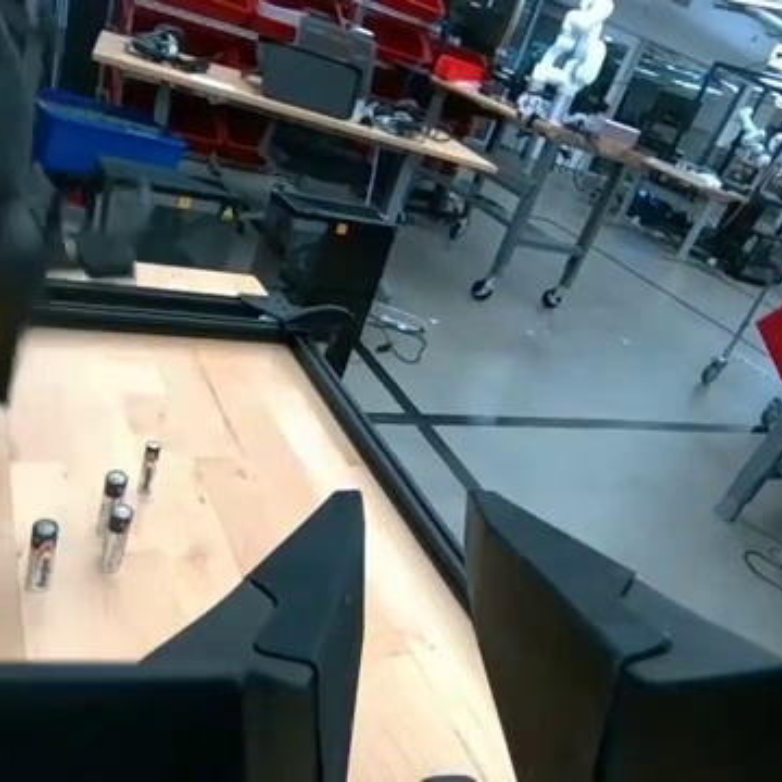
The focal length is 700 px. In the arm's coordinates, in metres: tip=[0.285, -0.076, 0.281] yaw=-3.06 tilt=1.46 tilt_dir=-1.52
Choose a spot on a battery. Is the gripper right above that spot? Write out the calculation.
Battery: at (44, 531)
Spot straight below the gripper: below the picture
Offset right in the picture ~ -0.128 m
Offset up in the picture ~ 0.227 m
Picture right, in the arm's axes = (cos(yaw), sin(yaw)) = (cos(-3.06), sin(-3.06)) = (-0.997, -0.082)
Picture up, in the arm's axes = (-sin(yaw), cos(yaw)) = (0.082, -0.997)
Move = offset right * picture right + offset up * picture up = -0.128 * (-0.997, -0.082) + 0.227 * (0.082, -0.997) = (0.146, -0.216) m
Target = tip + move = (0.285, -0.076) + (0.146, -0.216) = (0.431, -0.292) m
Length of the move = sqrt(0.146**2 + (-0.216)**2) = 0.261 m
Lined up (within 0.02 m)? 0.261 >= 0.02, so no
